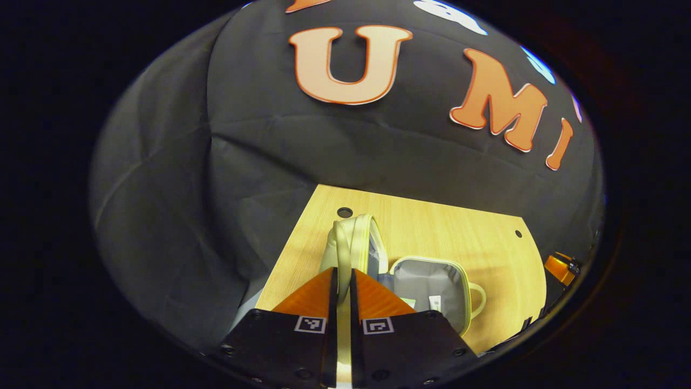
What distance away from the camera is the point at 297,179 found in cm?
66.9

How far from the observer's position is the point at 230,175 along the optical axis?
0.580 meters

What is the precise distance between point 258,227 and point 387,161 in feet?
2.119

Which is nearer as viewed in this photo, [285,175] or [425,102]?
[425,102]

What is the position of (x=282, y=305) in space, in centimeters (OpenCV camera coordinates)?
(-3.7, 7.3, 7.6)

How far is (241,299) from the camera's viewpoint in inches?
28.28

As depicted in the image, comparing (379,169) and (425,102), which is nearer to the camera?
(425,102)

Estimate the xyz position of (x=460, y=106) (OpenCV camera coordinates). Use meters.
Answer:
(0.310, -0.275, 0.320)

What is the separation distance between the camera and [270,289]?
1.155ft

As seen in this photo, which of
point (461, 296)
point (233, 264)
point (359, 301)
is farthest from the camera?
point (233, 264)

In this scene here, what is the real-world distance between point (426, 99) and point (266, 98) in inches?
18.02

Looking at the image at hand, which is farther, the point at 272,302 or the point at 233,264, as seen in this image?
the point at 233,264

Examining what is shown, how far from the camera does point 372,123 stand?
0.442m

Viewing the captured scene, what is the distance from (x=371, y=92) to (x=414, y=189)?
1.324 feet

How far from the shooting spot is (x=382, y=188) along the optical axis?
2.050ft

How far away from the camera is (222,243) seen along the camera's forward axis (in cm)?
62.4

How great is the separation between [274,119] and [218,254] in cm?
70.6

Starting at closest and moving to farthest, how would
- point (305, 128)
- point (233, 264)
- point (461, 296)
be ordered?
point (461, 296), point (305, 128), point (233, 264)

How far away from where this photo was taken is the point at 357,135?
48.5cm

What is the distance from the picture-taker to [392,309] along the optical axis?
0.247 ft

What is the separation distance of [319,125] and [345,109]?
0.314 ft

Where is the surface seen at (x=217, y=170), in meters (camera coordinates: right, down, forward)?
(-0.517, -0.116, 0.547)

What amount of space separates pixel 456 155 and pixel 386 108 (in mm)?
281
